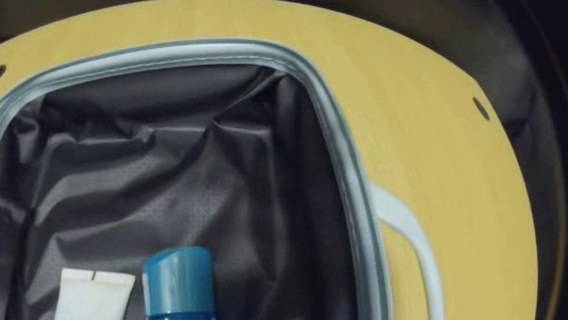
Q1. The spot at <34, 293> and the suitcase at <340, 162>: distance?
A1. approx 0.202 m

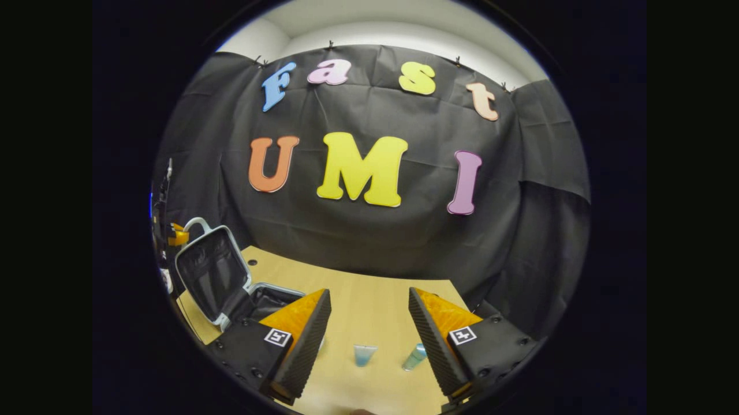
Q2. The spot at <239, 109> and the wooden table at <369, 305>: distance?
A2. approx 1.493 m

